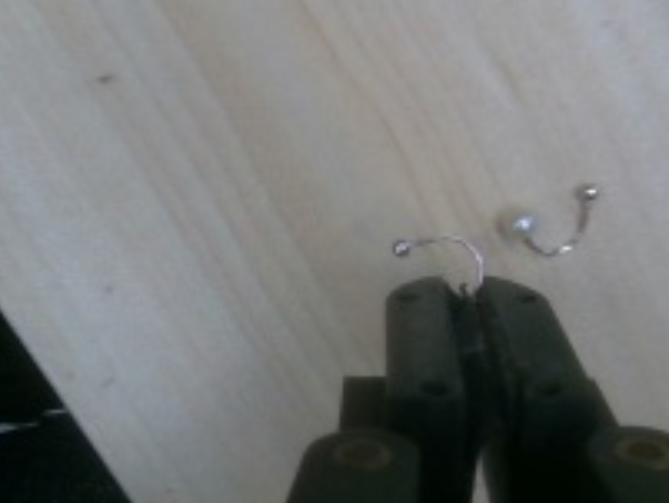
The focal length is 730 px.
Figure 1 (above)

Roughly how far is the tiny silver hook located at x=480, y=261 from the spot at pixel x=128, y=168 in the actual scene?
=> About 6.1 cm, straight-line.
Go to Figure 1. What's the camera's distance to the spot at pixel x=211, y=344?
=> That's 12.9 cm.
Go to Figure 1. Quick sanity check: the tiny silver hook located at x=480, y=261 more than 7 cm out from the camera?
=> yes
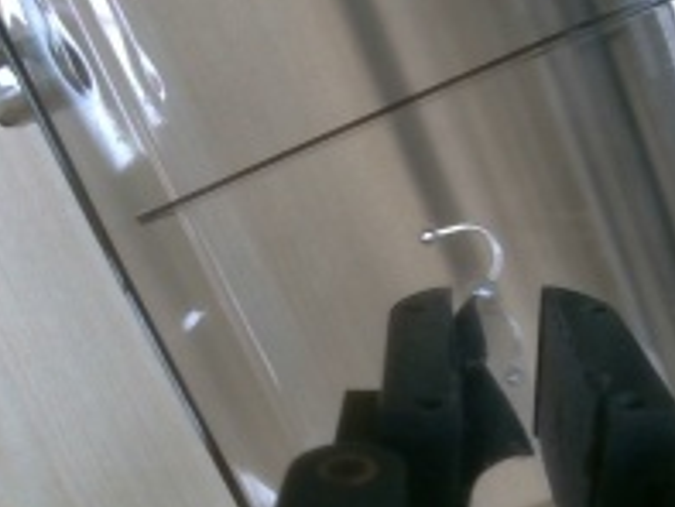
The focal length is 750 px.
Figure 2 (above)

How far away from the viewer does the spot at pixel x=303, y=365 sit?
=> About 19.6 cm from the camera.
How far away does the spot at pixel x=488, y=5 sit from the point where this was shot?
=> 17.9 cm.
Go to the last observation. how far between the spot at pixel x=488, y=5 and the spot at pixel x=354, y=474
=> Roughly 14.1 cm.
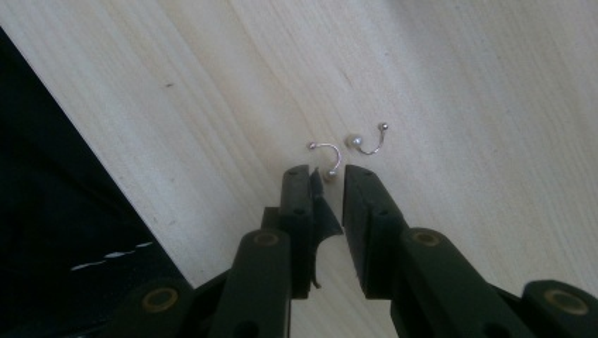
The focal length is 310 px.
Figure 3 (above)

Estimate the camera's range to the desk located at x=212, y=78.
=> It's roughly 11.3 cm from the lens.
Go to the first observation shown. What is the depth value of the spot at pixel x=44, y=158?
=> Close to 12.5 cm.
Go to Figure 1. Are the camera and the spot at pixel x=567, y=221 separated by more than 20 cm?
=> no
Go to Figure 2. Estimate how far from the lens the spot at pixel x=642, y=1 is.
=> Depth: 17.7 cm.
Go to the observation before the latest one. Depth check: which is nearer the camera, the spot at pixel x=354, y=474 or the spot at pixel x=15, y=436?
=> The nearer one is the spot at pixel x=354, y=474.
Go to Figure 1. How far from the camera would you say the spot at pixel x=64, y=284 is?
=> It's roughly 12.9 cm from the lens.
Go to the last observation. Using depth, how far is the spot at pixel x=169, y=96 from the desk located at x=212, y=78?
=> Somewhere around 1.7 cm.
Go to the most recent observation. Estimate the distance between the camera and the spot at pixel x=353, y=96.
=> Depth: 11.6 cm.
